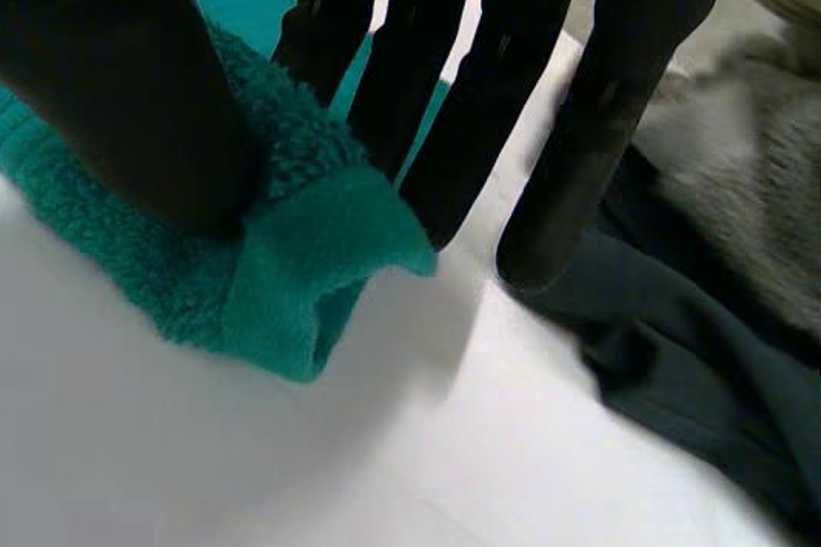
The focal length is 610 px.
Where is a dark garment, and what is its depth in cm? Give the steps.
Location: (687, 358)
Opposite edges: (667, 437), (787, 326)
Span in pixels = √((787 − 667)² + (437 − 326)²) = 163 px
Physical span ≈ 4.6 cm
Depth = focal length × physical span / span in pixels = 610 × 4.6 / 163 = 17.2 cm
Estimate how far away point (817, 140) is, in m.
0.156
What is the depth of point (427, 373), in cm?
15.1
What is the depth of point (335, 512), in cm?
11.4
